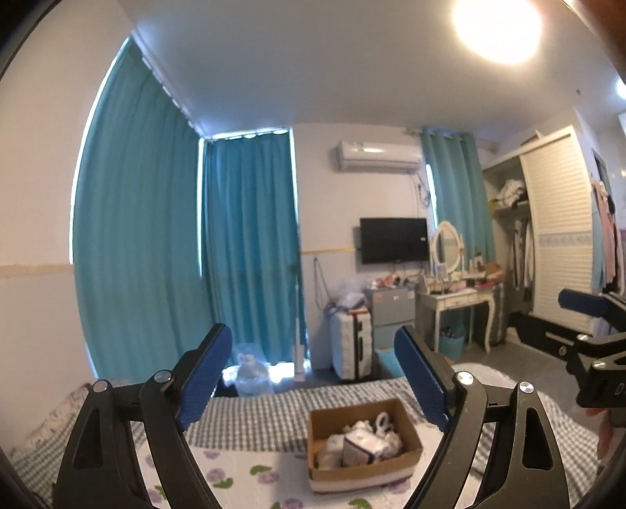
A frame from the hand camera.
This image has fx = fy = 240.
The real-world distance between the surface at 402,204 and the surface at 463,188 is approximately 0.822 metres.
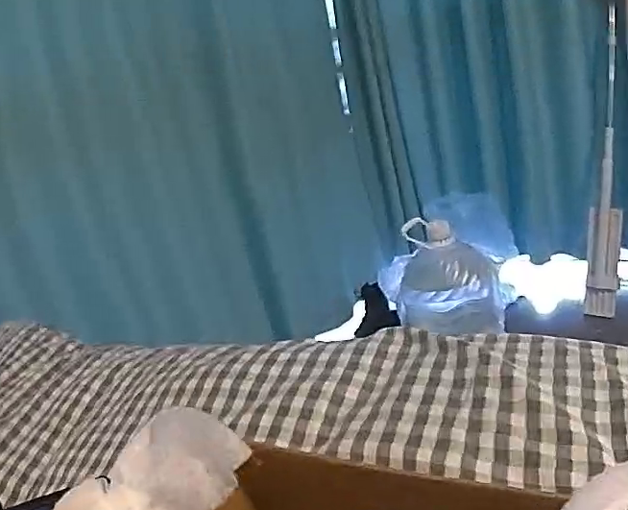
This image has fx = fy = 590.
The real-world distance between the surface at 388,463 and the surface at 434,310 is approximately 1.101 metres.
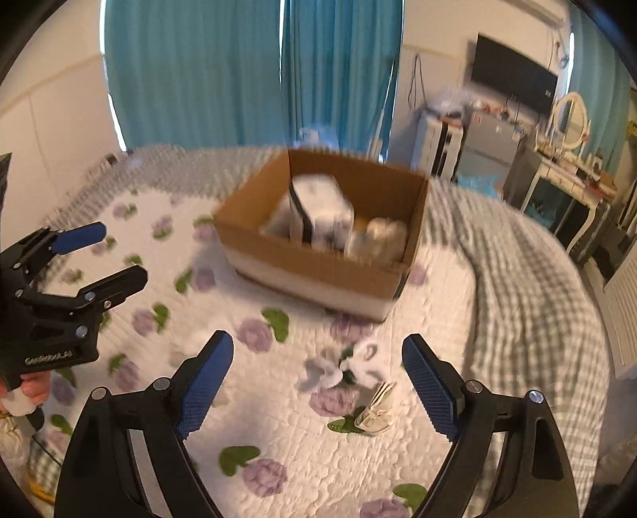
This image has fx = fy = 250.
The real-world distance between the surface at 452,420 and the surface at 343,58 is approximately 2.206 metres.
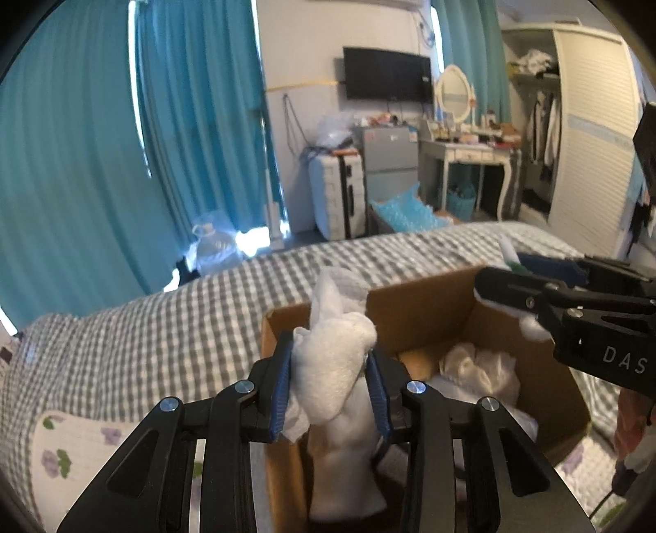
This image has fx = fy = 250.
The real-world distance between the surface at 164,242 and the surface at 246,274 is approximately 1.550 metres.
